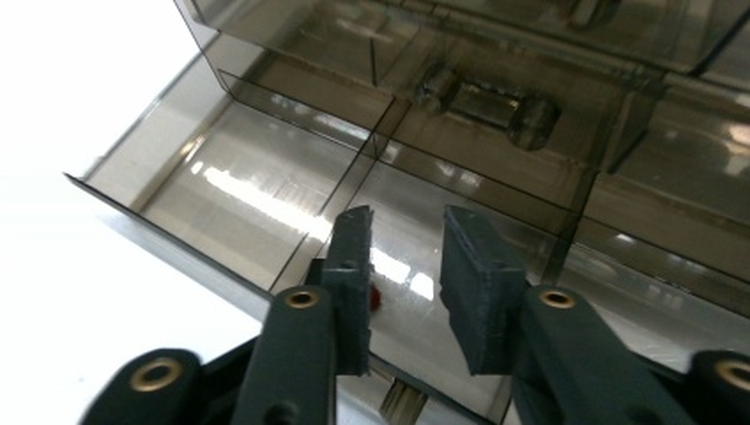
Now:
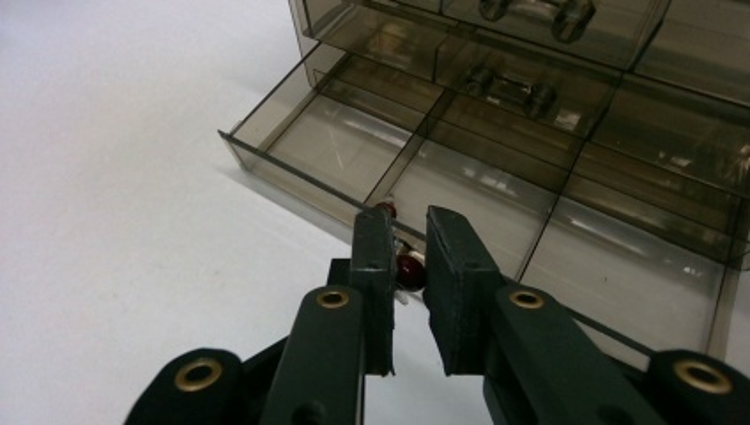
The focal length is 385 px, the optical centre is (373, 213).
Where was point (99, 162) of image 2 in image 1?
out of view
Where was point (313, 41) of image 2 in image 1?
[211, 30]
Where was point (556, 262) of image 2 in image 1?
hidden
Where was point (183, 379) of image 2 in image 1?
on the gripper
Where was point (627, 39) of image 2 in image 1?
[699, 17]
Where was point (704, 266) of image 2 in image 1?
out of view
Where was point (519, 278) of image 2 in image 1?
hidden
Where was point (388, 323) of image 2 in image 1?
on the gripper
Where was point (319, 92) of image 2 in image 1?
[234, 99]
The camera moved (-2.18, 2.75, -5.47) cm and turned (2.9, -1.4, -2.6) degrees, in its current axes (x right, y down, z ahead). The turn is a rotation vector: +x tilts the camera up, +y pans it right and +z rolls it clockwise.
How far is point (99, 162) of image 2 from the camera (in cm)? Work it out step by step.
Match in image 1: out of view, so can't triangulate
Depth ≈ 21.7 cm
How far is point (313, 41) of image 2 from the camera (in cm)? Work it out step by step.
Match in image 1: (211, 30)
Lens distortion: small
Without the rotation = (211, 30) rotated by (-2.9, 1.4, 2.6) degrees = (233, 48)
Parallax in x = 233 − 313 = -80 px
Pixels from centre = 233 − 373 = -140 px
Depth = (focal length × move right − pixels from centre × move ahead) / parallax = (385 × (-2.18) − (-140) × (-5.47)) / (-80) = (-839.3 − 765.8) / (-80) = -1605.1 / (-80) = 20.1 cm
